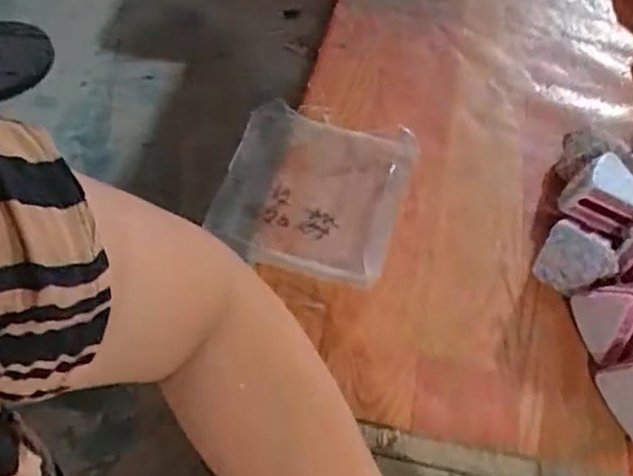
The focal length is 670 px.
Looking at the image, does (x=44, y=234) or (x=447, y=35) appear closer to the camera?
(x=44, y=234)

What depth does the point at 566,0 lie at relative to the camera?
89.6 cm

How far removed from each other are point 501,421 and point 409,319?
115 millimetres

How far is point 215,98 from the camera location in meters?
2.054

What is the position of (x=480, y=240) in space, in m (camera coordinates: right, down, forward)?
(0.165, 0.001, 0.681)

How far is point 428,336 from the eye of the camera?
0.616 metres

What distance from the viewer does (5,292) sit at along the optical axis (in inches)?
7.53

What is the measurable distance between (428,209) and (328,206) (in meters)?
0.104

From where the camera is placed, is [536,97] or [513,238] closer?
[513,238]

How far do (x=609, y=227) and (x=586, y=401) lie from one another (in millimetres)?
175

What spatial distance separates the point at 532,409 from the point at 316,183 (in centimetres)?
30.6

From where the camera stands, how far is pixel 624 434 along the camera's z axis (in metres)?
0.573

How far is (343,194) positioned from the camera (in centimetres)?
71.3

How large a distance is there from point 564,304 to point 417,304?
13.9cm

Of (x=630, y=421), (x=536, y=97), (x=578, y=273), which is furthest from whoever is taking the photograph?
(x=536, y=97)

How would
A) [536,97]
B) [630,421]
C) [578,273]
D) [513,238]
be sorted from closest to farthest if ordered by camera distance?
[630,421]
[578,273]
[513,238]
[536,97]

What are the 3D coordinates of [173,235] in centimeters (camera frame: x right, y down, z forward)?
(-7.0, -0.2, 32.9)

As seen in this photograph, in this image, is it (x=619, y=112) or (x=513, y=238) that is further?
(x=619, y=112)

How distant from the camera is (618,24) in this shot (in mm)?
874

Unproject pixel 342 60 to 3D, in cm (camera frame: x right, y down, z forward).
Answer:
(3.3, -23.0, 85.3)

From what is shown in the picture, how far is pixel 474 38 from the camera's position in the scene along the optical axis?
2.761 feet

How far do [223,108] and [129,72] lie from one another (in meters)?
0.304

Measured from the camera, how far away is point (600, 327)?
1.942ft
